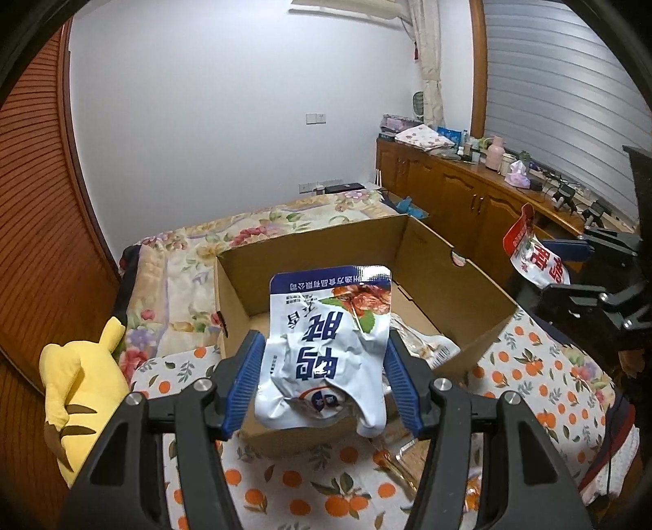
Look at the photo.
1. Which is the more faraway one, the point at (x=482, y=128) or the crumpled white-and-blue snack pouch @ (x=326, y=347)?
The point at (x=482, y=128) is farther.
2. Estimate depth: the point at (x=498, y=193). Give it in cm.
It's roughly 111.1 centimetres from the lens.
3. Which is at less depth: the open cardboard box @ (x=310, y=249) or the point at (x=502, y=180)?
The open cardboard box @ (x=310, y=249) is nearer the lens.
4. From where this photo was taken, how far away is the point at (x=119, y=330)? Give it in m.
About 0.488 metres.
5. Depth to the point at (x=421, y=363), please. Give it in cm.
Roughly 9.0 centimetres from the viewpoint.
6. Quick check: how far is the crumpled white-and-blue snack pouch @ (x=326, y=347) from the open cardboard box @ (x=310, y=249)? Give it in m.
It's about 0.255 metres.
